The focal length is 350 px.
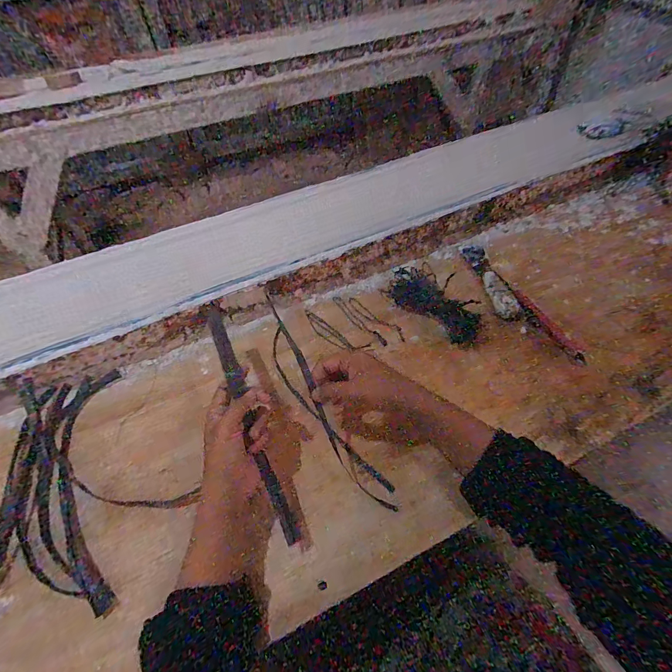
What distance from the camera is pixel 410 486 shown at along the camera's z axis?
39.4 centimetres

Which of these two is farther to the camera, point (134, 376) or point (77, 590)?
point (134, 376)

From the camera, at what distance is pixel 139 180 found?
4.099 feet

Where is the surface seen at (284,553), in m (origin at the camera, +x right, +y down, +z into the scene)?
(-0.051, 0.216, 0.353)

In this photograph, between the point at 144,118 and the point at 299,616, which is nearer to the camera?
the point at 299,616

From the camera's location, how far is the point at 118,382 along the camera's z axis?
481mm

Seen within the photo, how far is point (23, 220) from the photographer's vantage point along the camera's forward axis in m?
1.138

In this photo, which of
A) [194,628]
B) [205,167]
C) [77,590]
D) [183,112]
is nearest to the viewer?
[194,628]

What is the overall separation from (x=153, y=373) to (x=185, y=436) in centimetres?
11.4

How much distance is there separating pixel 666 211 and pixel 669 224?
0.023m

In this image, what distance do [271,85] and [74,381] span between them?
1.150 m

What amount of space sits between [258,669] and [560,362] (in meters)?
0.460

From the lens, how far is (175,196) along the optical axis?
131.8 cm

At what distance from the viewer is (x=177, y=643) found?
294 millimetres

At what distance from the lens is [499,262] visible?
2.053 ft

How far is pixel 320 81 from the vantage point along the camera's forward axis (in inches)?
48.14

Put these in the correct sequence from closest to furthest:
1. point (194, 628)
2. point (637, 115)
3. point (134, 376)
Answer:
point (194, 628), point (134, 376), point (637, 115)

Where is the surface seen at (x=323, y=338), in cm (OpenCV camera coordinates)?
(-1.7, 0.3, 51.6)

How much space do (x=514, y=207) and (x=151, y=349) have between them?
662 mm

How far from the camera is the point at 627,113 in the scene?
61.2 centimetres

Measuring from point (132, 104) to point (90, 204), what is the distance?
36.5cm

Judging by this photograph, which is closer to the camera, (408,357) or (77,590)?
(77,590)

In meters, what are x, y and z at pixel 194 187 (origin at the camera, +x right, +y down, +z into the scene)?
(-0.534, -0.561, 1.336)
